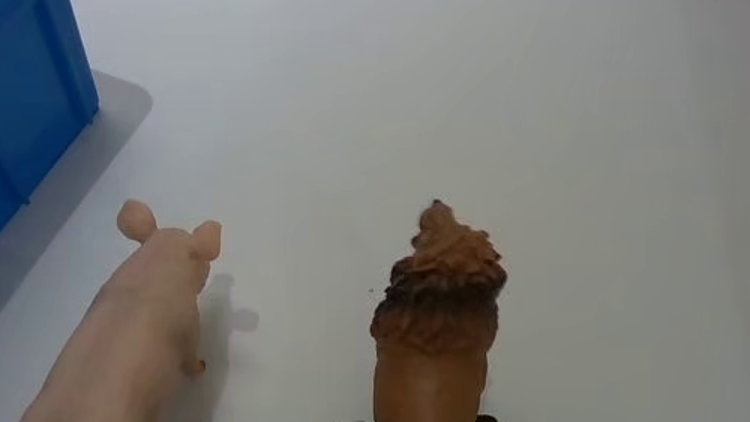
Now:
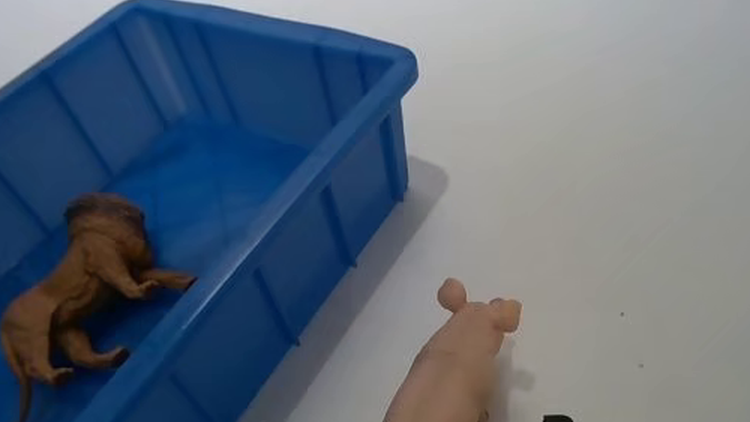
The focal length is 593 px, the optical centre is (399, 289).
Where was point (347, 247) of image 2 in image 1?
[9, 176]
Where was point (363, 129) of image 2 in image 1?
[1, 13]
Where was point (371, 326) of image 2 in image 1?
[51, 276]
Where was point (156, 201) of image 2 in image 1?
out of view
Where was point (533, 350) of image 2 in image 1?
[255, 287]
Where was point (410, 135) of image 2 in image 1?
[101, 50]
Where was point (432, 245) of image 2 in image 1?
[132, 176]
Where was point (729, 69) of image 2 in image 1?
[446, 1]
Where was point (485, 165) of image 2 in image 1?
[195, 86]
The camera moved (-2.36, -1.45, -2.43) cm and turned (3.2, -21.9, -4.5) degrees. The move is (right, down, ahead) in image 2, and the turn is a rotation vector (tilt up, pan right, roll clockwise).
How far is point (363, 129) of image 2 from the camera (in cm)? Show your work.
Same point in image 1: (1, 13)
Lens distortion: small
Corrected for the turn = (1, 13) rotated by (-3.2, 21.9, 4.5) degrees = (295, 72)
Disparity in x = 295 - 363 = -68 px
Pixels from centre = 295 - 399 = -104 px
Depth = (focal length * move right - pixels from centre * move ahead) / disparity = (593 * (-2.36) - (-104) * (-2.43)) / (-68) = (-1399.48 - 252.72) / (-68) = -1652.2 / (-68) = 24.3 cm
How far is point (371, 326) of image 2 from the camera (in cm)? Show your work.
Same point in image 1: (51, 276)
Lens distortion: small
Corrected for the turn = (51, 276) rotated by (-3.2, 21.9, 4.5) degrees = (311, 293)
Disparity in x = 311 - 371 = -60 px
Pixels from centre = 311 - 399 = -88 px
Depth = (focal length * move right - pixels from centre * move ahead) / disparity = (593 * (-2.36) - (-88) * (-2.43)) / (-60) = (-1399.48 - 213.84) / (-60) = -1613.32 / (-60) = 26.9 cm
